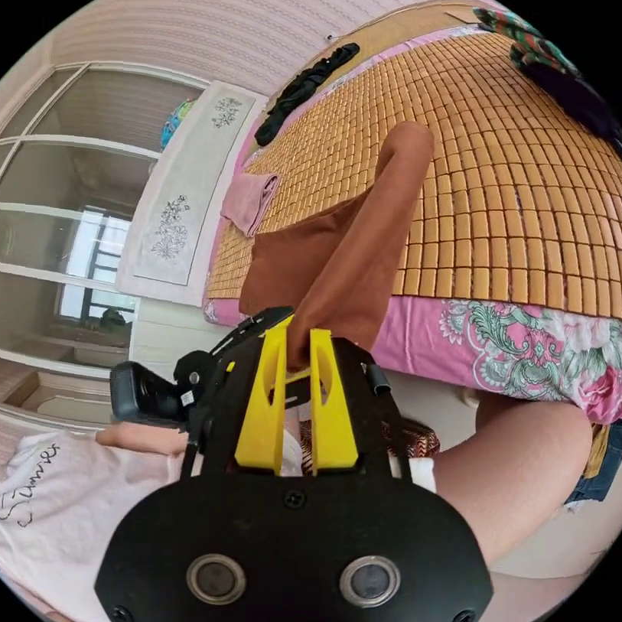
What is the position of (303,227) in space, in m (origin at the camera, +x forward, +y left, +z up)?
(0.408, 0.014, 0.165)

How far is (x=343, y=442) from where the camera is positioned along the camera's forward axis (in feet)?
0.197

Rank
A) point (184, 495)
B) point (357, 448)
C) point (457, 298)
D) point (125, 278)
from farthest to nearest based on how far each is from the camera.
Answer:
1. point (125, 278)
2. point (457, 298)
3. point (357, 448)
4. point (184, 495)

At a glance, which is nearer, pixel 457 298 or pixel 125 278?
pixel 457 298

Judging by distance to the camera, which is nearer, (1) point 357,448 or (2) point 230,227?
(1) point 357,448

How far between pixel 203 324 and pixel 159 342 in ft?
0.978

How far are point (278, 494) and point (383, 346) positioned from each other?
0.902 ft

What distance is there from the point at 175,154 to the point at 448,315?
1564mm

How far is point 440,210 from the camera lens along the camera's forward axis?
25.0 centimetres

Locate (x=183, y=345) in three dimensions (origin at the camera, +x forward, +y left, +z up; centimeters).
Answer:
(115.3, 77.6, -20.0)

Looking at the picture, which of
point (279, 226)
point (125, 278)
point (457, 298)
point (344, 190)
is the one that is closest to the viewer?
point (457, 298)

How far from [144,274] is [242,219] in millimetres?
677

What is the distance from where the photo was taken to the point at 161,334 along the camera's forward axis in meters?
1.062

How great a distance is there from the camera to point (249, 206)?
685 mm

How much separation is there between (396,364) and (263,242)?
40.1 centimetres

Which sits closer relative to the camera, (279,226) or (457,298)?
(457,298)

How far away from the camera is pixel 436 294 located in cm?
24.0

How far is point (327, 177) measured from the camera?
0.460 m

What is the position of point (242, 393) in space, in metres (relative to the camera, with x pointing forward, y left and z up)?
(0.074, 0.026, -0.031)

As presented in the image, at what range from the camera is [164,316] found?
1.061 metres

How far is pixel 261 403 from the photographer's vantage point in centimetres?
7.1

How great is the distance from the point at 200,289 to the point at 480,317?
123.0 centimetres

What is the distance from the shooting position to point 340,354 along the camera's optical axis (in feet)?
0.319
